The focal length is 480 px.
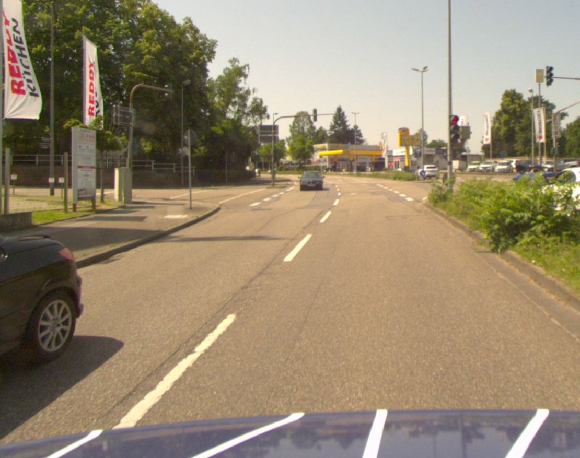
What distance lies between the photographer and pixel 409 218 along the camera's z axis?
47.3 feet

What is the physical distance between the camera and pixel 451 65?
17896mm

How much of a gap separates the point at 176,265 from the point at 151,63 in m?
40.5

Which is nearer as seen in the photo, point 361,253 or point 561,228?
point 561,228

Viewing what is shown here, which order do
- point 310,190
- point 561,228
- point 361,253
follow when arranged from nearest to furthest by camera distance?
point 561,228, point 361,253, point 310,190

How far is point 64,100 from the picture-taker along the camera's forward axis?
45.3m

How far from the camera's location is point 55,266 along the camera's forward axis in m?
4.68

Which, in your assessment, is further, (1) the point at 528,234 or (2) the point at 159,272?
(2) the point at 159,272

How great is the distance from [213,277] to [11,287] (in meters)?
4.04

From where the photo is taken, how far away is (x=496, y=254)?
7454 millimetres

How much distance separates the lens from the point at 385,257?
8644 mm

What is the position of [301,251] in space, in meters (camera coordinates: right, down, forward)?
(0.33, 0.43, 9.99)

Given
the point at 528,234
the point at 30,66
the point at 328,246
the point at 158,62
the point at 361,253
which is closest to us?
the point at 528,234

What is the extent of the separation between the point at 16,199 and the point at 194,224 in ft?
43.1

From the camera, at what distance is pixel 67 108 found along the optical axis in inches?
1719

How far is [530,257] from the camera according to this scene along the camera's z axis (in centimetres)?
690

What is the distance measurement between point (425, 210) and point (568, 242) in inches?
392

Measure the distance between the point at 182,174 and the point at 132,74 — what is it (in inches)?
439

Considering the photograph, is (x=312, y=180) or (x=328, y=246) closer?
(x=328, y=246)

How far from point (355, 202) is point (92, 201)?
10.6 metres

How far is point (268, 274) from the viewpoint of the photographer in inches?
314

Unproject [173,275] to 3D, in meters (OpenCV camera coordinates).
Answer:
(-1.80, 0.72, 8.51)

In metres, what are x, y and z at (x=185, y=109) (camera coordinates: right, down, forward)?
(-9.90, -12.10, 49.47)
